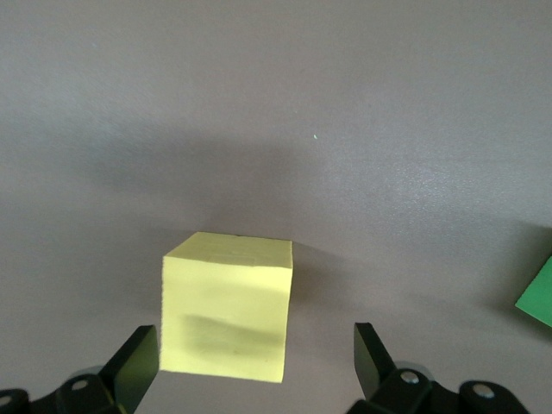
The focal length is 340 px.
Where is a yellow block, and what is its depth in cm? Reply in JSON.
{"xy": [227, 284], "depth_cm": 15.9}
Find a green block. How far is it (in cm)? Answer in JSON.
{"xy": [536, 301], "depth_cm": 20.8}
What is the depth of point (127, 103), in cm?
20.8
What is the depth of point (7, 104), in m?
0.210
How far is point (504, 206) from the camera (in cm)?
20.8
